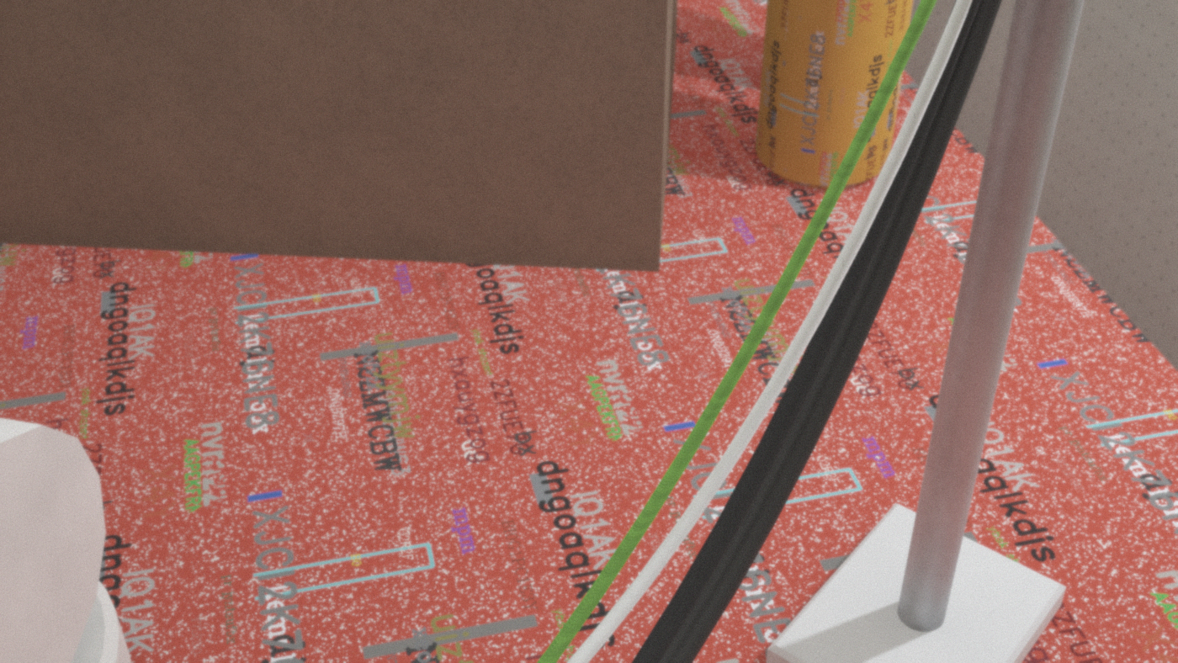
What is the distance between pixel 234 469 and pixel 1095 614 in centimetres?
36.8

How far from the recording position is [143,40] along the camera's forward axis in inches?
26.87

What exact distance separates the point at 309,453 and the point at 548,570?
0.130 meters

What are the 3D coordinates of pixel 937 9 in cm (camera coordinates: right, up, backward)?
(32.9, 30.4, -132.2)

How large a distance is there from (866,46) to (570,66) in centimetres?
17.4

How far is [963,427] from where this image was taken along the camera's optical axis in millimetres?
466

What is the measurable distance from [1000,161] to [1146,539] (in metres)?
0.253

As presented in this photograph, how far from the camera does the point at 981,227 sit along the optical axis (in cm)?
42.3

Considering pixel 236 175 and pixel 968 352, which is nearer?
pixel 968 352

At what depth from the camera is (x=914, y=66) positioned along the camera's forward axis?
1390mm

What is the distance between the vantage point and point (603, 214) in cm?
72.2

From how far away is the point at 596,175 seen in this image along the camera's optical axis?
2.323 ft

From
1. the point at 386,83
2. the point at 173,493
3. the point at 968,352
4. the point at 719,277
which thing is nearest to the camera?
the point at 968,352

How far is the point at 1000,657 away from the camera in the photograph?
1.704 feet

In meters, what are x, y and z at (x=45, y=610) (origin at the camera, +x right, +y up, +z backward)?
(-0.180, -0.093, -0.465)

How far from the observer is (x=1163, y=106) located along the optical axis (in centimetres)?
100.3

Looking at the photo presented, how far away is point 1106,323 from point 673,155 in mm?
267

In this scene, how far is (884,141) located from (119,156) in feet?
1.367

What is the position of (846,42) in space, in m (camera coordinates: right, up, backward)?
(0.136, 0.153, -0.742)

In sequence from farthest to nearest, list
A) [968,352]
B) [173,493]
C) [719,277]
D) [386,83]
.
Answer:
[719,277]
[386,83]
[173,493]
[968,352]

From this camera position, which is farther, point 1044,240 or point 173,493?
point 1044,240

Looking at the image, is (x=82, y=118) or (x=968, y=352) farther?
(x=82, y=118)

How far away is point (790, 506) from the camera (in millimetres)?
603
